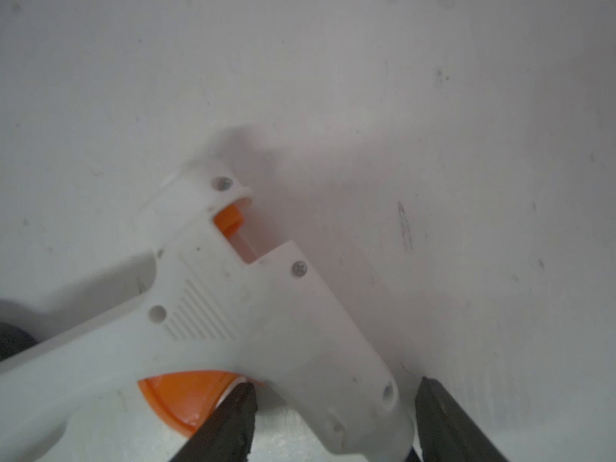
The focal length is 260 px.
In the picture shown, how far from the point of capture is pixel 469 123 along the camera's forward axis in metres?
0.092

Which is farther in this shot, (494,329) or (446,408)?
(494,329)

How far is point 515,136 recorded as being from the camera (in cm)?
9.2

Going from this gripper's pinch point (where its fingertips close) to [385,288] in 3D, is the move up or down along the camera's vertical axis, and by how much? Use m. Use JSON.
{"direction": "up", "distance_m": 0.033}

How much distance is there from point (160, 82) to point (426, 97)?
3.66 inches

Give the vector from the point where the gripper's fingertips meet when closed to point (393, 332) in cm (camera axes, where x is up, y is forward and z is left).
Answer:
(1.7, 0.2, -2.7)

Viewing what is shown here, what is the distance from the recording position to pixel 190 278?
7.4 cm

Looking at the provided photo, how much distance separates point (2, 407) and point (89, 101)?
3.70 inches

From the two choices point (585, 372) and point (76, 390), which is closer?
point (76, 390)

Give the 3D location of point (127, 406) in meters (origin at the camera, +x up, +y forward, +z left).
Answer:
(-0.061, 0.094, 0.067)

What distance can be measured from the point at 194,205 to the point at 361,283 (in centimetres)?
6.1

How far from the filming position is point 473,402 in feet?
0.318

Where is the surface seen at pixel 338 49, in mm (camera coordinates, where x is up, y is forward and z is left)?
(58, 91, -11)

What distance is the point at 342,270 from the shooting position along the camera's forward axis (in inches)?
3.71

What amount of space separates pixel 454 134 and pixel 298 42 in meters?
0.062

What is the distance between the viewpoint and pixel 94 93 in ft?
0.297

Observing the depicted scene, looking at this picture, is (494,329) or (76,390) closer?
(76,390)

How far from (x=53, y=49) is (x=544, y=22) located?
6.68 inches

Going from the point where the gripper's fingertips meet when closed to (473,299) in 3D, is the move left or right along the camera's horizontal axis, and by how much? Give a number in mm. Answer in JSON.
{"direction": "right", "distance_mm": 56}

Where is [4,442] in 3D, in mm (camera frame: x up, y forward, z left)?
(-59, 76, 92)

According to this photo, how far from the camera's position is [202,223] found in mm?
74

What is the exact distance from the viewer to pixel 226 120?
91 mm

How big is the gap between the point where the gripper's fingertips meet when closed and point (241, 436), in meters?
0.030

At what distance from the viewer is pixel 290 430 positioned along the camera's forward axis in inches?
3.77

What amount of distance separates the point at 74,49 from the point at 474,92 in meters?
0.140
